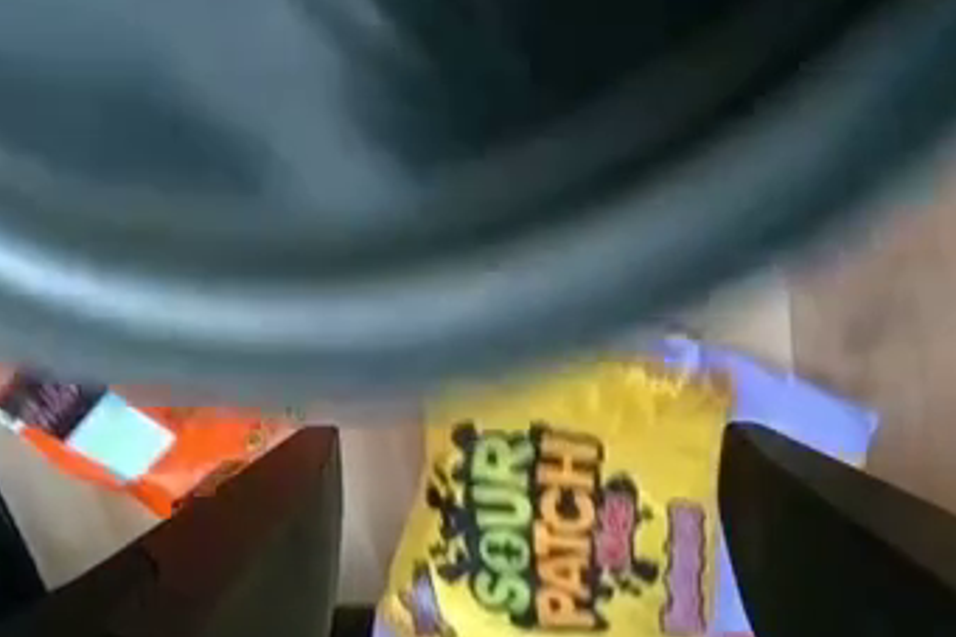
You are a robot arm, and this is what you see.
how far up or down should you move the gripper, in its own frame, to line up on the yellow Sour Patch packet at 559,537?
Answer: Down by 3.6 cm.
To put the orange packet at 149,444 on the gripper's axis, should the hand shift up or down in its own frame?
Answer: Down.
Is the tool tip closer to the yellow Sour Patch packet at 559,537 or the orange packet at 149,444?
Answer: The yellow Sour Patch packet.
